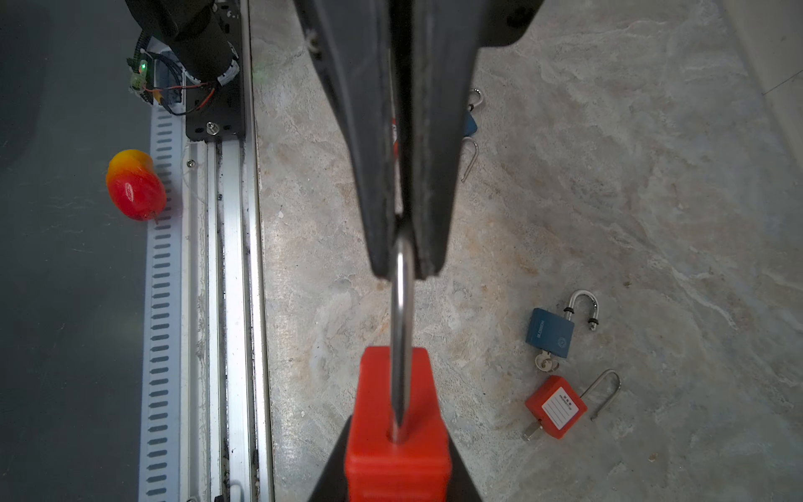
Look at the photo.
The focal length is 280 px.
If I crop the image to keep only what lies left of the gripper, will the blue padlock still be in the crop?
no

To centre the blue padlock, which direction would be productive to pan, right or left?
right

